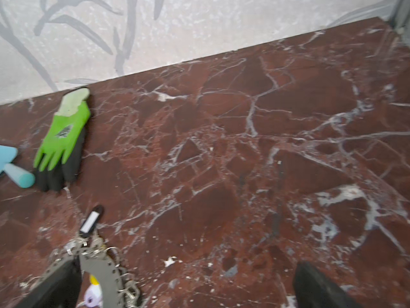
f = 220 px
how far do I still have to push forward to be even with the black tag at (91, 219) The black tag at (91, 219): 0.190 m.
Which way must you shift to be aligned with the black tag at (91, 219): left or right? It's left for the black tag at (91, 219).
